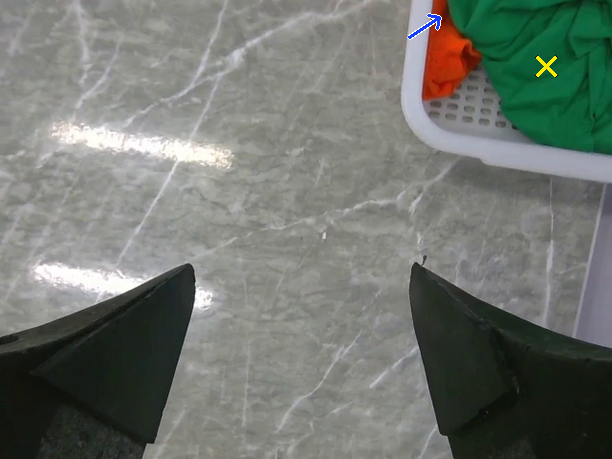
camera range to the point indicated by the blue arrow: 29.5 cm
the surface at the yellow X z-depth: 31.1 cm
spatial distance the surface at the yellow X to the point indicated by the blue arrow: 10.2 cm
